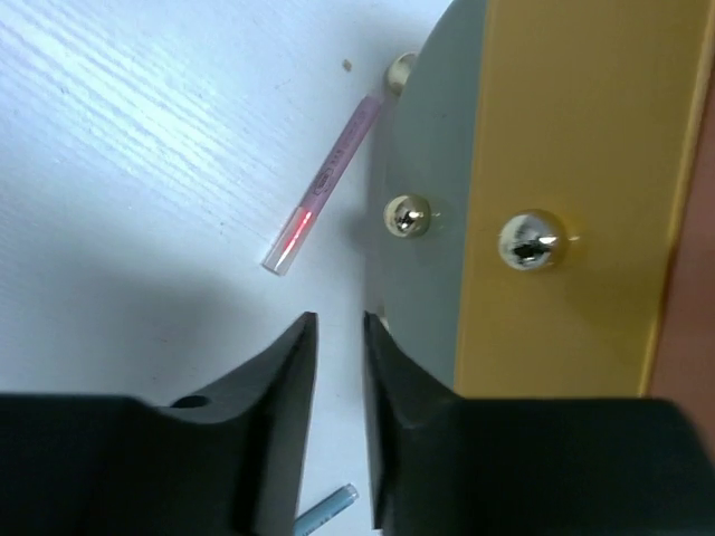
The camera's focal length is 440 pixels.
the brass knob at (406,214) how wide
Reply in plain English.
Close to 2 cm.

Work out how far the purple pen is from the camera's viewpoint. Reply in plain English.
Close to 25 cm.

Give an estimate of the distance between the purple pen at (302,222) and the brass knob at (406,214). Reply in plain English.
They're about 7 cm apart.

